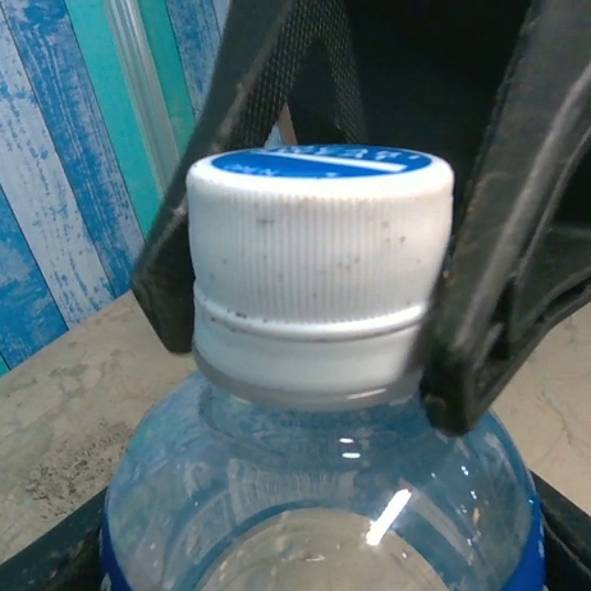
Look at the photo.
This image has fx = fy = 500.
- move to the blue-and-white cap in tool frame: Left: 0 cm, up: 6 cm, back: 3 cm.
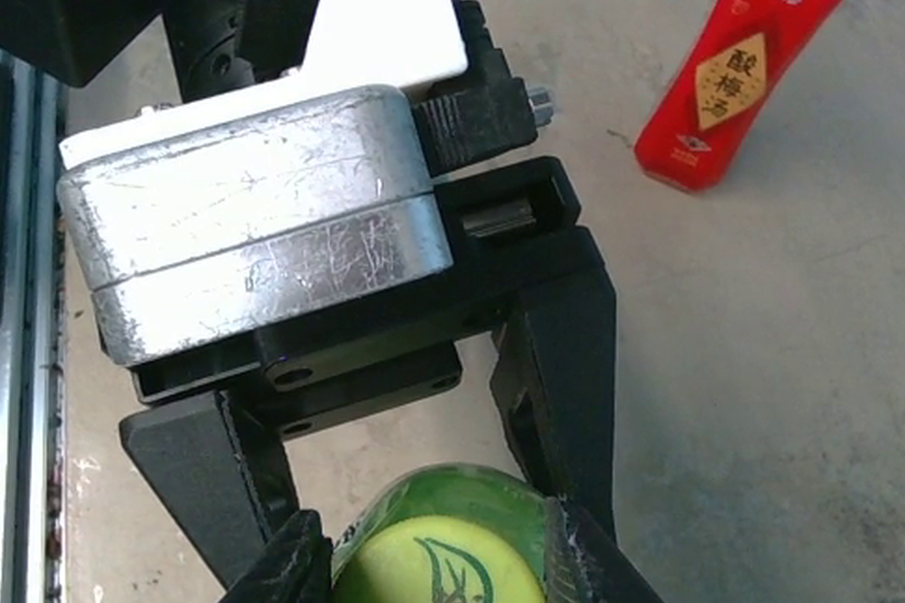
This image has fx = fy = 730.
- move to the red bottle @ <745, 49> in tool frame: Right: 17 cm, up: 1 cm, forward: 35 cm.
